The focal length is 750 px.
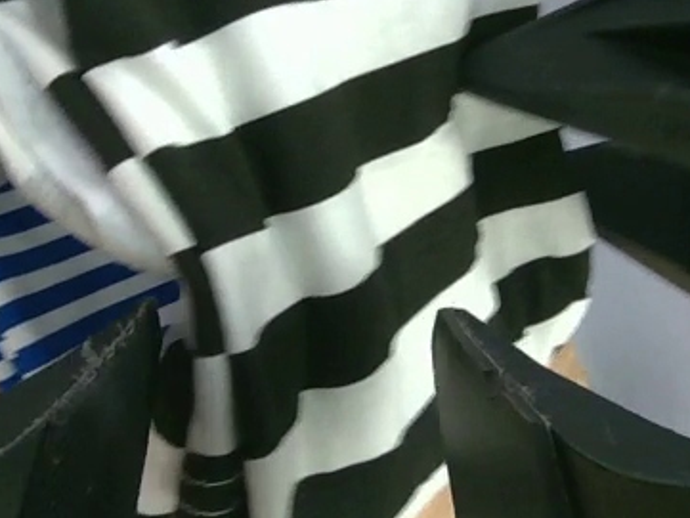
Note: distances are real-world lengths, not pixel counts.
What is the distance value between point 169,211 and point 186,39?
0.109 ft

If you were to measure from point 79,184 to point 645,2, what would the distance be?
130 millimetres

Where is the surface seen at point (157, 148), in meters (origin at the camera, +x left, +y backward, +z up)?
(0.034, -0.133, 0.020)

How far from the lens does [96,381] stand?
0.104m

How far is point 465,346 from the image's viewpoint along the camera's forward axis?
4.99 inches

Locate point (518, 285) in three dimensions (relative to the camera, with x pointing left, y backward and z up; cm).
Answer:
(-5.1, -22.4, -0.8)

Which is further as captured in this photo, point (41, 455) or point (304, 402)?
point (304, 402)

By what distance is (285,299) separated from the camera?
0.499 ft

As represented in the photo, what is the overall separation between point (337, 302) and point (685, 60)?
8.9 cm

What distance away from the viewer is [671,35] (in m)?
0.159

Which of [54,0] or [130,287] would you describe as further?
[130,287]

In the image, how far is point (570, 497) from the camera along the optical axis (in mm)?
79

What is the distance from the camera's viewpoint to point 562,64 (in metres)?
0.174

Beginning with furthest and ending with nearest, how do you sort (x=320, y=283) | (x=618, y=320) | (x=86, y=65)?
(x=618, y=320)
(x=320, y=283)
(x=86, y=65)

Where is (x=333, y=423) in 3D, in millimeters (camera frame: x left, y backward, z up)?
(3, -162, -35)

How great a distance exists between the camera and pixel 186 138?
13.7 centimetres

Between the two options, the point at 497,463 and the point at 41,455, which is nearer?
the point at 41,455

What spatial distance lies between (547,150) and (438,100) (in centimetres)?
4.7

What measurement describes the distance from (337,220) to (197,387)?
4.3 cm

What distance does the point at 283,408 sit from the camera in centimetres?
15.3

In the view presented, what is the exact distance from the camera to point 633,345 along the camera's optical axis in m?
0.429

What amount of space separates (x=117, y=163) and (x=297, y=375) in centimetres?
5.7

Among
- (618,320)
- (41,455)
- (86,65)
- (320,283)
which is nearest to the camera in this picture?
(41,455)
